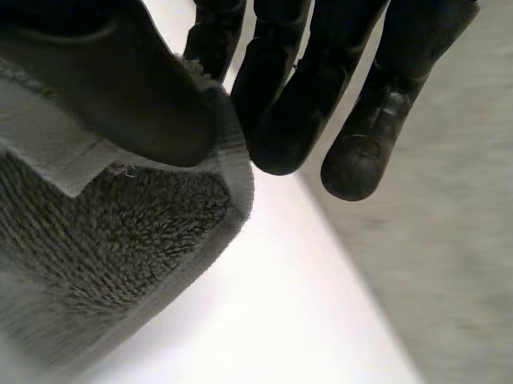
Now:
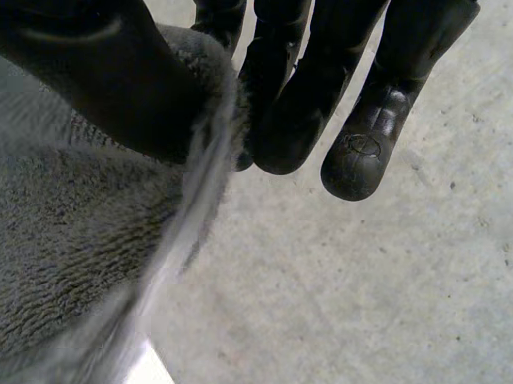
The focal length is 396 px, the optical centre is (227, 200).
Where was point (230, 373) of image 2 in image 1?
[476, 351]
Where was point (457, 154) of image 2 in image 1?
out of view
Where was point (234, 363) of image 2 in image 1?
[482, 339]
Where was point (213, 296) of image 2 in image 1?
[455, 256]
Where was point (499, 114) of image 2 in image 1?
out of view
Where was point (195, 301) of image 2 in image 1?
[429, 261]
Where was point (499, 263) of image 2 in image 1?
out of view
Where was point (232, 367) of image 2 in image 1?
[479, 344]
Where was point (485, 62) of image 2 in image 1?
out of view
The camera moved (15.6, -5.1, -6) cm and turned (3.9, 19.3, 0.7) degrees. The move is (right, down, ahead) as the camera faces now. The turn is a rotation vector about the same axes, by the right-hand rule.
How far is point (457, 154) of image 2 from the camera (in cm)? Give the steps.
Same point in image 1: out of view, so can't triangulate
Depth ≈ 62.9 cm
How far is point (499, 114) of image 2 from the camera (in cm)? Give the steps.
Same point in image 1: out of view, so can't triangulate
Depth ≈ 61.5 cm
